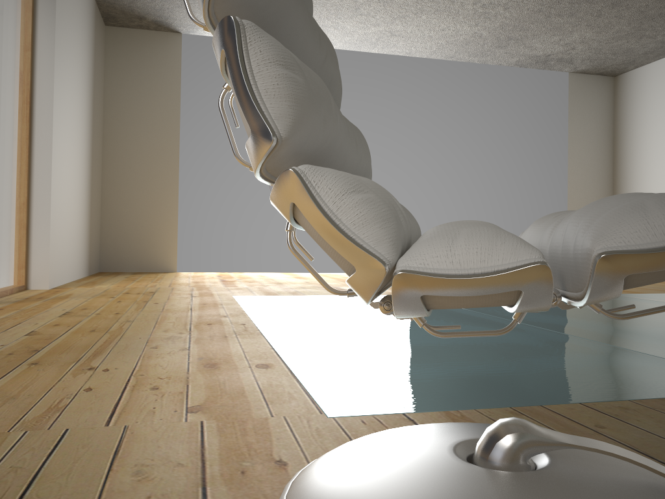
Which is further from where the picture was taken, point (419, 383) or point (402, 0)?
point (402, 0)

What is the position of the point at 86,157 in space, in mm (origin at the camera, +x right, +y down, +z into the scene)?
(-2072, -627, 4839)

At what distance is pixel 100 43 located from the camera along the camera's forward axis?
18.0ft

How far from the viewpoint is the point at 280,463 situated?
842mm

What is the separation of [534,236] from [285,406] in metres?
0.62

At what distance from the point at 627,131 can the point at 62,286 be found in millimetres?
6378

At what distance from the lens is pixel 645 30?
561cm

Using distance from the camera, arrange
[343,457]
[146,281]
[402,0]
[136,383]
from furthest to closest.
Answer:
[402,0] → [146,281] → [136,383] → [343,457]

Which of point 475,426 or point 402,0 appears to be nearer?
point 475,426

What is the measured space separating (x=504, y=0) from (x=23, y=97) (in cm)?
387

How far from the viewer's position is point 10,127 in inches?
129

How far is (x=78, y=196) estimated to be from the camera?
180 inches

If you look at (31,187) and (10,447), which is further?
(31,187)

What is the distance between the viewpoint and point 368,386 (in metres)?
1.30

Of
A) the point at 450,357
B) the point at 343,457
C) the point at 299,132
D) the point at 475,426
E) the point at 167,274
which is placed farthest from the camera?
the point at 167,274

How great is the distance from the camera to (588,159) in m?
7.05

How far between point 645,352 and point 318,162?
1591mm

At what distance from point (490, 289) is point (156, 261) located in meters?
5.70

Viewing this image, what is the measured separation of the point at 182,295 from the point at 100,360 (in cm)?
186

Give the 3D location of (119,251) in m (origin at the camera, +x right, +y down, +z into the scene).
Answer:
(-2.12, 0.19, 5.73)

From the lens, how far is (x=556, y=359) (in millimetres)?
1650

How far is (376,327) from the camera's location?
222 centimetres

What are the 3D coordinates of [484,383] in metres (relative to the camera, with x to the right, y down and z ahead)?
(0.36, 0.35, 1.35)
